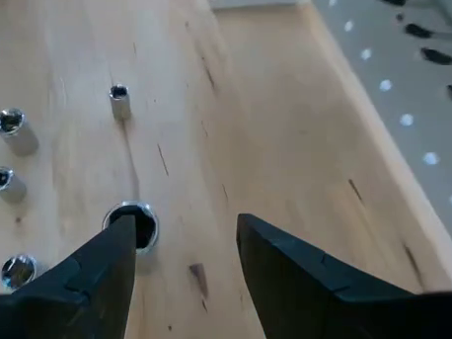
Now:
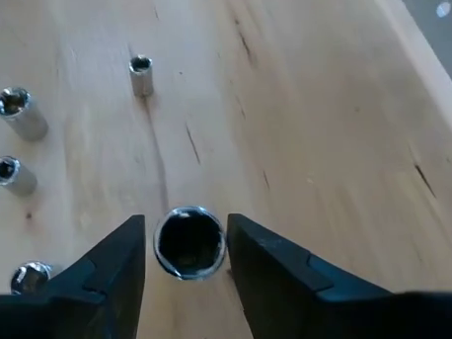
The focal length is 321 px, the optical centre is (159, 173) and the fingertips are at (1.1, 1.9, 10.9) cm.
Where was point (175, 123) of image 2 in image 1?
[148, 142]
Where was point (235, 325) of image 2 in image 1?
[197, 313]
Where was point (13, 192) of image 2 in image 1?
[4, 199]
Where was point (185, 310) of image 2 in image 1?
[151, 299]
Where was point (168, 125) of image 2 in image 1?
[142, 143]
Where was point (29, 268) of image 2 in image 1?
[17, 260]
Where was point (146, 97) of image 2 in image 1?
[124, 120]
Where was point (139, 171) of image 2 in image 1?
[116, 183]
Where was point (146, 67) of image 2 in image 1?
[124, 95]
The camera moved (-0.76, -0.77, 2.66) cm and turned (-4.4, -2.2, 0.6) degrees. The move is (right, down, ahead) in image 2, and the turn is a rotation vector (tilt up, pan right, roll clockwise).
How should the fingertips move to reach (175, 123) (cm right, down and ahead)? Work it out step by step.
In image 1: (148, 142)
Lens distortion: small
Corrected for the turn = (148, 142) rotated by (4.4, 2.2, -0.6) degrees = (160, 117)
Parallax in x = 160 − 175 = -15 px
Pixels from centre = 160 − 159 = 1 px
Depth = (focal length × move right − pixels from centre × move ahead) / parallax = (321 × (-0.76) − 1 × 2.66) / (-15) = (-243.96 − 2.66) / (-15) = -246.62 / (-15) = 16.4 cm
Right of the camera = (x − centre x) × depth / focal length = (175 − 159) × 16.4 / 321 = 0.8 cm
Down from the camera = (y − centre y) × depth / focal length = (123 − 173) × 16.4 / 321 = -2.6 cm
Offset = (right, down, depth) − fingertips = (0.8, -2.6, 16.4) − (1.1, 1.9, 10.9) = (-0.3, -4.5, 5.5) cm
Would closing now pinch that exact spot? no
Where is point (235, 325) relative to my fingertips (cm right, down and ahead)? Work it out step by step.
In image 1: (197, 313)
Lens distortion: small
Corrected for the turn = (197, 313) rotated by (4.4, 2.2, -0.6) degrees = (210, 285)
Parallax in y = 285 − 325 = -40 px
Pixels from centre = 285 − 173 = 112 px
Depth = (focal length × move down − pixels from centre × move ahead) / parallax = (321 × (-0.77) − 112 × 2.66) / (-40) = (-247.17 − 297.92) / (-40) = -545.09 / (-40) = 13.6 cm
Right of the camera = (x − centre x) × depth / focal length = (235 − 159) × 13.6 / 321 = 3.2 cm
Down from the camera = (y − centre y) × depth / focal length = (325 − 173) × 13.6 / 321 = 6.4 cm
Offset = (right, down, depth) − fingertips = (3.2, 6.4, 13.6) − (1.1, 1.9, 10.9) = (2.1, 4.5, 2.7) cm
Would closing now pinch that exact spot? no
